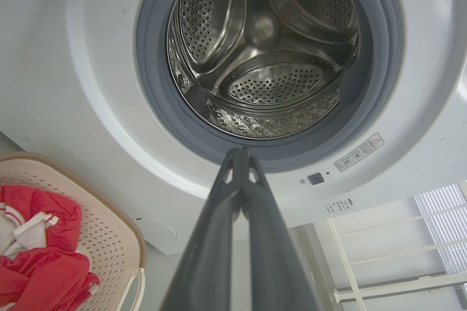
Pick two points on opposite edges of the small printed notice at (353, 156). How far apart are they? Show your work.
True span ≈ 8.3 cm
Opposite edges: (338, 168), (381, 137)
Span in the image = √((381 - 338)² + (168 - 137)²) = 53 px
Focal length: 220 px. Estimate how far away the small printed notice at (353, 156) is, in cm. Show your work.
Distance from the camera = focal length · true span / span in the image = 220 · 8.3 / 53 = 34.5 cm
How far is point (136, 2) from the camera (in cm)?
26.6
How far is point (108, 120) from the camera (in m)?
0.36
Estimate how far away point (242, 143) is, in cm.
43.3
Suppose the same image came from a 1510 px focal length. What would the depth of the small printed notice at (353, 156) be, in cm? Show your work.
Distance from the camera = focal length · true span / span in the image = 1510 · 8.3 / 53 = 236.5 cm
